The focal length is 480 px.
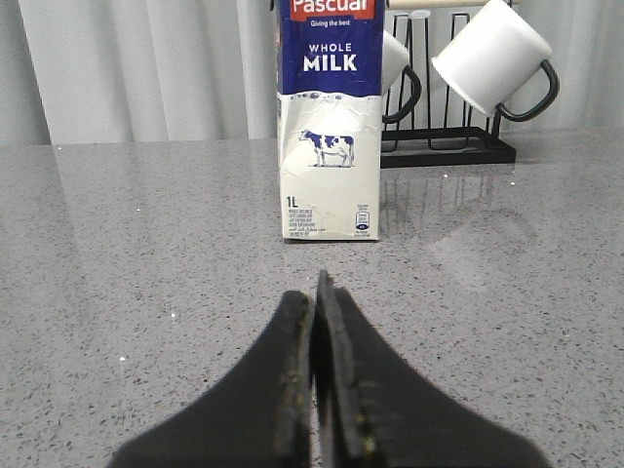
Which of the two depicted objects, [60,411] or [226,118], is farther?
[226,118]

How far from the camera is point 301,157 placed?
0.34 meters

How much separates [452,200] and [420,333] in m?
0.21

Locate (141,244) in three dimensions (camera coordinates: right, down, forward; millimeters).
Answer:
(-136, 24, 385)

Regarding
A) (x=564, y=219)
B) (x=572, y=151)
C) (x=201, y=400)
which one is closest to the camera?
(x=201, y=400)

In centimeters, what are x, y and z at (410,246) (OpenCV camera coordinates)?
(7.4, 2.4, 36.3)

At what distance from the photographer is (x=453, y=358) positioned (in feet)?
0.80

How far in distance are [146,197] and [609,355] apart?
1.346 feet

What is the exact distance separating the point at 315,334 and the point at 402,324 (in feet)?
0.58

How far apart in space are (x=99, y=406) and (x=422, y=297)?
185 mm

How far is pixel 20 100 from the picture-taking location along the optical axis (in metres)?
0.70

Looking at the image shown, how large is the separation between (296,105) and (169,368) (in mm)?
186

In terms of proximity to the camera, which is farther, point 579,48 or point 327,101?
point 579,48

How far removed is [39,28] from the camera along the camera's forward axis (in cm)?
65.4

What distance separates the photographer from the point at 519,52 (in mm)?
474

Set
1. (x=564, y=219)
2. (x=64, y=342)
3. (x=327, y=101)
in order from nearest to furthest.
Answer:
(x=64, y=342) < (x=327, y=101) < (x=564, y=219)

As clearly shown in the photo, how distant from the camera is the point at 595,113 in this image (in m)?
0.70

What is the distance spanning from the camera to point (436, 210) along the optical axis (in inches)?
16.83

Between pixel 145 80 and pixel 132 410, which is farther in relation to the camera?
pixel 145 80

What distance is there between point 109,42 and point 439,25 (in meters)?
0.44

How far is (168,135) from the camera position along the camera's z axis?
0.72 metres

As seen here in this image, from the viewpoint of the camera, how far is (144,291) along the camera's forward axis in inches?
12.43

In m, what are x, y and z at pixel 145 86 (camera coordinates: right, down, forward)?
(-0.240, -0.184, 0.696)
